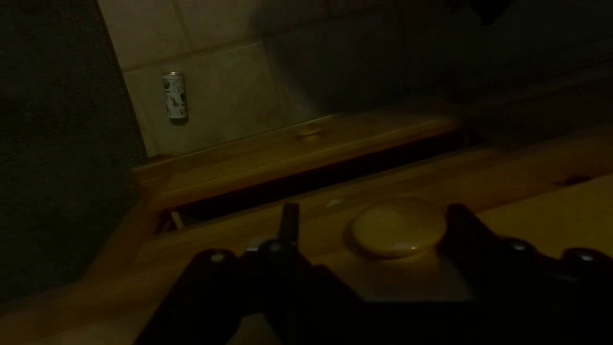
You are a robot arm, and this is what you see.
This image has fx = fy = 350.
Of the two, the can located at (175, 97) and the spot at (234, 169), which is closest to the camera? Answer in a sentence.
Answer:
It's the spot at (234, 169).
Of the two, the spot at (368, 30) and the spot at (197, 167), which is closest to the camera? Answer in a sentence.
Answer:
It's the spot at (197, 167).
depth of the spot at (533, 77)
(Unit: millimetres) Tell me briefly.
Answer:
Somewhere near 751 millimetres.
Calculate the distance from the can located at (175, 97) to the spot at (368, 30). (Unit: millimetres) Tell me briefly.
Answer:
approx 415 millimetres
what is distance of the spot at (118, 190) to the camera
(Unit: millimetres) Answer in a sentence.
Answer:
It's 783 millimetres away.
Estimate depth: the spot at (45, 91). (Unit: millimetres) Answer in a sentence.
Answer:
It's 686 millimetres away.
